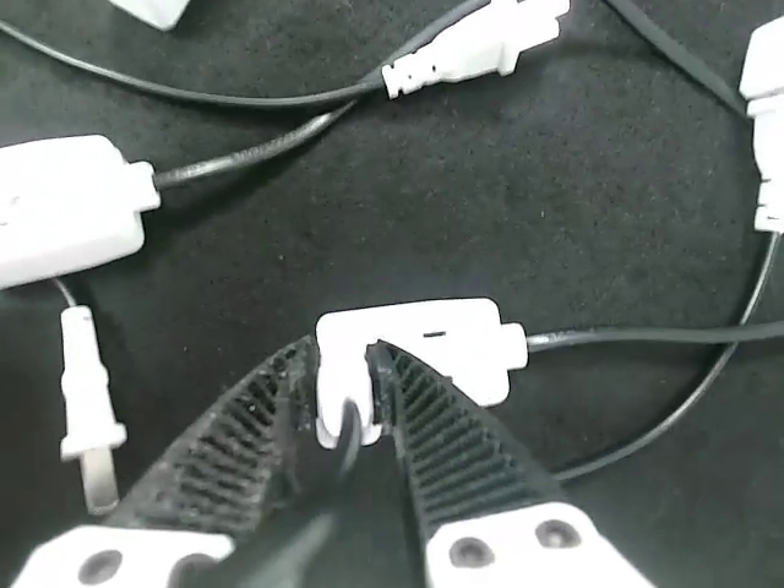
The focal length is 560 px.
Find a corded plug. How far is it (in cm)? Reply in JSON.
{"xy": [75, 201], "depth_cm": 13.8}
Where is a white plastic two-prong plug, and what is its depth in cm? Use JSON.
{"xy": [93, 434], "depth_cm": 13.6}
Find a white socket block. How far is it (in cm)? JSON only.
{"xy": [167, 21], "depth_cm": 15.4}
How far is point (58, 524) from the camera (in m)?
0.154
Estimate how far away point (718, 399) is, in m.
0.166
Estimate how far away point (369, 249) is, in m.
0.161
